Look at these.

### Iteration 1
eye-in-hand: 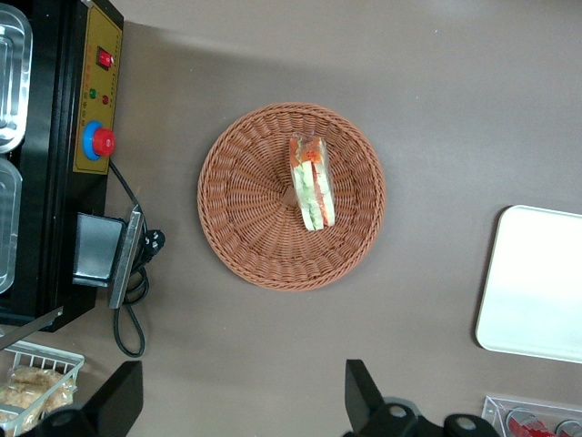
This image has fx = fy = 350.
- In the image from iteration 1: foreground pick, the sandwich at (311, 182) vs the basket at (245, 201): sandwich
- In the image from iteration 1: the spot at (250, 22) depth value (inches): 22.3

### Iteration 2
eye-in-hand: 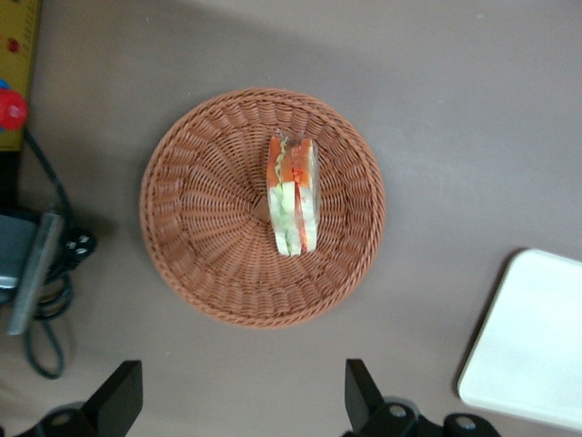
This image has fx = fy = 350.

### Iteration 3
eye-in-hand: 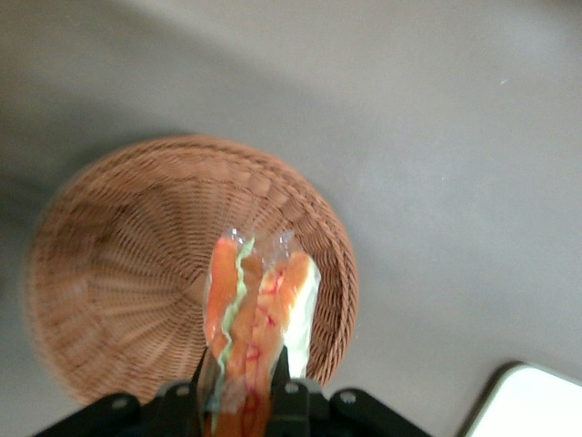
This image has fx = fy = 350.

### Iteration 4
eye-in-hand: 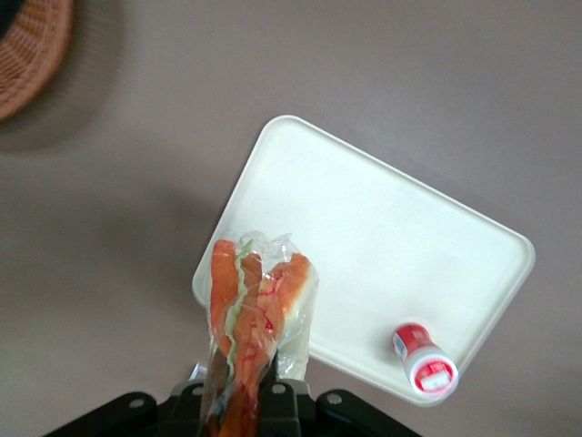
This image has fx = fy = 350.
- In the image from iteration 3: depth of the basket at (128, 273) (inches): 13.2
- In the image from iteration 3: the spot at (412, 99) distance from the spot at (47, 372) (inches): 18.2

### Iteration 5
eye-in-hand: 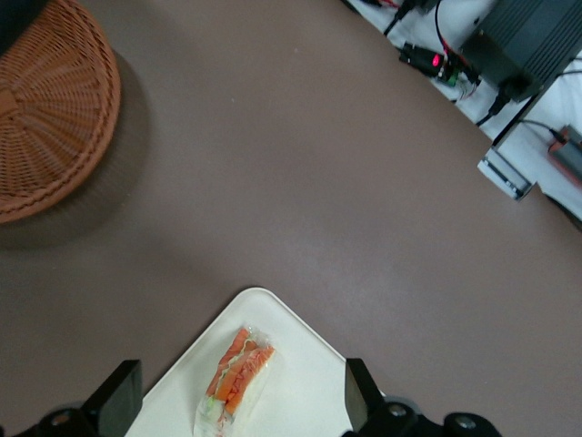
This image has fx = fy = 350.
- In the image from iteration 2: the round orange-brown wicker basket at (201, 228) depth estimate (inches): 18.0
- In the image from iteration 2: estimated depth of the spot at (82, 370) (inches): 19.7

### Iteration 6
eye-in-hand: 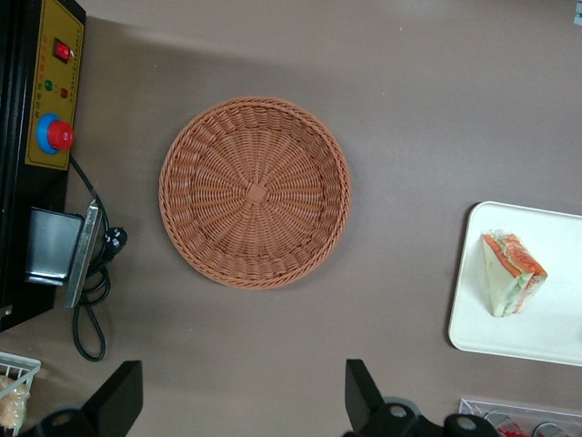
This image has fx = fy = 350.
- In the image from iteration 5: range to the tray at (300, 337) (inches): 17.7
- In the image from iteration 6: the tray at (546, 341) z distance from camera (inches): 24.6
